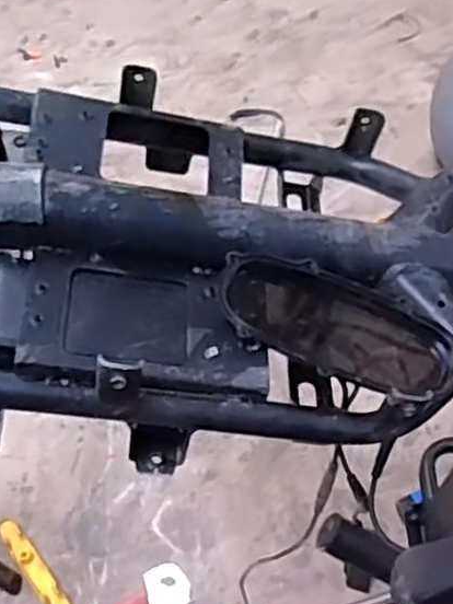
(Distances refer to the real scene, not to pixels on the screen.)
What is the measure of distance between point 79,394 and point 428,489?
50.8cm

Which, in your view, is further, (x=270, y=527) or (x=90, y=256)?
(x=270, y=527)

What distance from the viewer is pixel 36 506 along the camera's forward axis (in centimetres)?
90.8

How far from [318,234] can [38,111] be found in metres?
0.18

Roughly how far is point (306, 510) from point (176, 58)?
889mm

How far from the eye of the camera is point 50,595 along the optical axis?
2.717 feet

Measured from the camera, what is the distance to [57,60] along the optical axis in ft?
4.88

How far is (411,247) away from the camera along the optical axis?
16.77 inches

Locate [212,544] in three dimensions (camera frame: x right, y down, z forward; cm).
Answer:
(-1.6, 28.0, 84.7)

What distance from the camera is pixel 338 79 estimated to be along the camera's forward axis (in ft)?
4.45

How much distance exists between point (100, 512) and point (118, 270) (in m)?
0.57

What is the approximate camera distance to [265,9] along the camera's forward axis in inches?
60.02

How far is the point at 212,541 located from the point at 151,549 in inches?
2.82

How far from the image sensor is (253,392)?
1.221ft

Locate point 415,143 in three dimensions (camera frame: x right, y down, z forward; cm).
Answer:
(29.6, -23.7, 124.8)

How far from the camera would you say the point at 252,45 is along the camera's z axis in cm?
146.4

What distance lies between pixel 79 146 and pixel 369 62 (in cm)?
102.0

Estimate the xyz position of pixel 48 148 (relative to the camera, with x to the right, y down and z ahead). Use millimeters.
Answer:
(-98, -81, 450)

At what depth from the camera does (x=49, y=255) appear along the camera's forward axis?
1.318 feet
